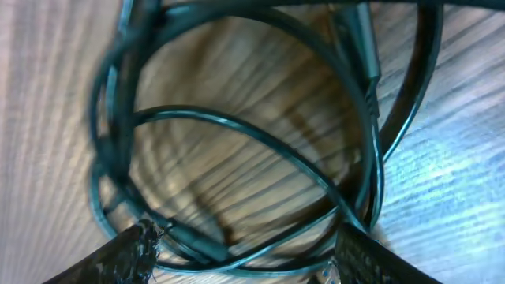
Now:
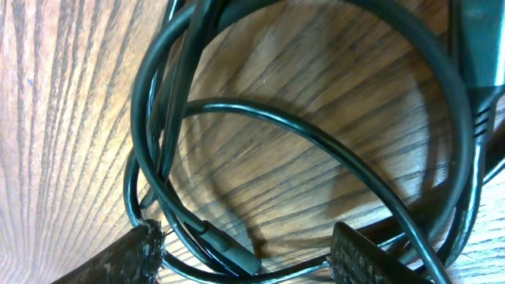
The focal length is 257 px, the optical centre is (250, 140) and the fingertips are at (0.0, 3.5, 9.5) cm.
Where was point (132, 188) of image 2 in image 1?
[97, 191]
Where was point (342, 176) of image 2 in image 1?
[279, 161]
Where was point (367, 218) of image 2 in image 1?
[306, 196]
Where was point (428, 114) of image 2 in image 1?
[337, 103]
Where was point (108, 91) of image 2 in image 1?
[66, 100]
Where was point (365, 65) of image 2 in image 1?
[284, 65]
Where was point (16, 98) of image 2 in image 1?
out of view
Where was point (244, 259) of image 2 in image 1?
[211, 247]
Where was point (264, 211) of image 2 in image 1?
[222, 198]
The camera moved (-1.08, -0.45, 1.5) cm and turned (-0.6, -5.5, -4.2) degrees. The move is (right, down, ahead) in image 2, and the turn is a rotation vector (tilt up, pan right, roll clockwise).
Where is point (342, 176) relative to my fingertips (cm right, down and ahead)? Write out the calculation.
Same point in image 1: (279, 161)
Lens distortion: small
Corrected for the turn = (279, 161) rotated by (0.6, 5.5, 4.2) degrees = (303, 162)
Parallax in x = 303 - 342 = -39 px
Pixels from centre = 303 - 250 = 53 px
Depth = (focal length * move right - pixels from centre * move ahead) / parallax = (257 * (-1.08) - 53 * 1.5) / (-39) = (-277.56 - 79.5) / (-39) = -357.06 / (-39) = 9.2 cm
Right of the camera = (x - centre x) * depth / focal length = (342 - 250) * 9.2 / 257 = 3.3 cm
Down from the camera = (y - centre y) * depth / focal length = (176 - 140) * 9.2 / 257 = 1.3 cm
Offset = (right, down, depth) - fingertips = (3.3, 1.3, 9.2) - (0.0, 3.5, 9.5) = (3.3, -2.2, -0.3) cm
Between the fingers? no
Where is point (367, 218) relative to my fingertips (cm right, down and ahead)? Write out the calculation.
Same point in image 1: (306, 196)
Lens distortion: small
Corrected for the turn = (306, 196) rotated by (0.6, 5.5, 4.2) degrees = (328, 200)
Parallax in x = 328 - 367 = -39 px
Pixels from centre = 328 - 250 = 78 px
Depth = (focal length * move right - pixels from centre * move ahead) / parallax = (257 * (-1.08) - 78 * 1.5) / (-39) = (-277.56 - 117) / (-39) = -394.56 / (-39) = 10.1 cm
Right of the camera = (x - centre x) * depth / focal length = (367 - 250) * 10.1 / 257 = 4.6 cm
Down from the camera = (y - centre y) * depth / focal length = (218 - 140) * 10.1 / 257 = 3.1 cm
Offset = (right, down, depth) - fingertips = (4.6, 3.1, 10.1) - (0.0, 3.5, 9.5) = (4.6, -0.4, 0.6) cm
Between the fingers? maybe
